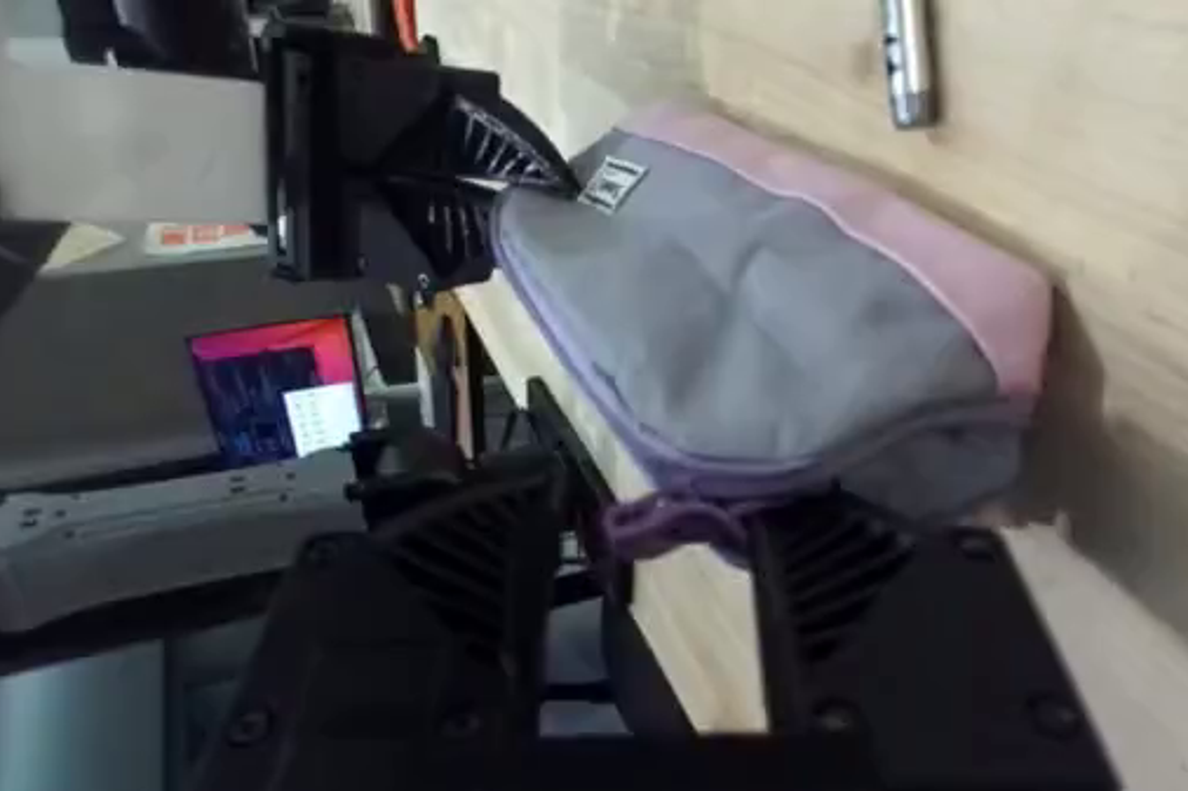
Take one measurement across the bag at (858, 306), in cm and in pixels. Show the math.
Actual size ≈ 12.5 cm
Endpoints: (550, 342), (1047, 285)
Size in pixels = √((1047 - 550)² + (342 - 285)²) = 500 px
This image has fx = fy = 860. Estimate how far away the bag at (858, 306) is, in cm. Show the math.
Distance from the camera = focal length · actual size / size in pixels = 860 · 12.5 / 500 = 21.5 cm
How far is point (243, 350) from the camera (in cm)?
206.9
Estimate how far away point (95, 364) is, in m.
2.96
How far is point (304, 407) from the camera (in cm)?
216.5
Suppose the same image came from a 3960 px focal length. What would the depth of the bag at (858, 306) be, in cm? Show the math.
Distance from the camera = focal length · actual size / size in pixels = 3960 · 12.5 / 500 = 99.0 cm
